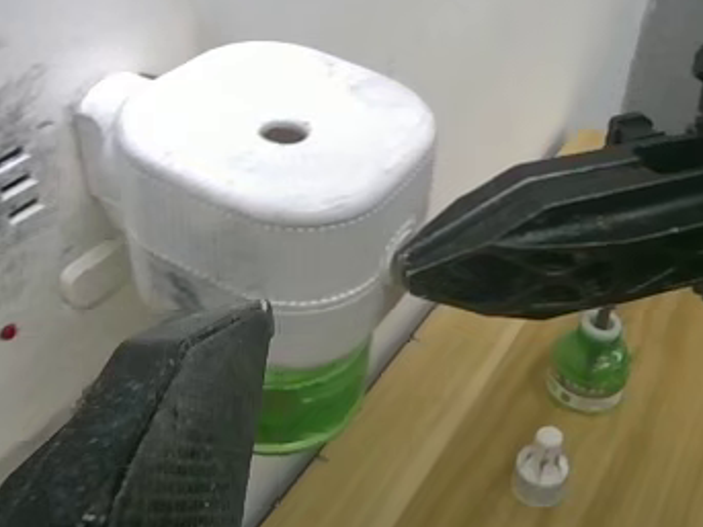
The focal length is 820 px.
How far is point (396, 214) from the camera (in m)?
0.144
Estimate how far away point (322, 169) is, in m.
0.137
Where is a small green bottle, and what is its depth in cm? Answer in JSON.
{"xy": [591, 363], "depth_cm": 42.1}
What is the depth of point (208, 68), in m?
0.150
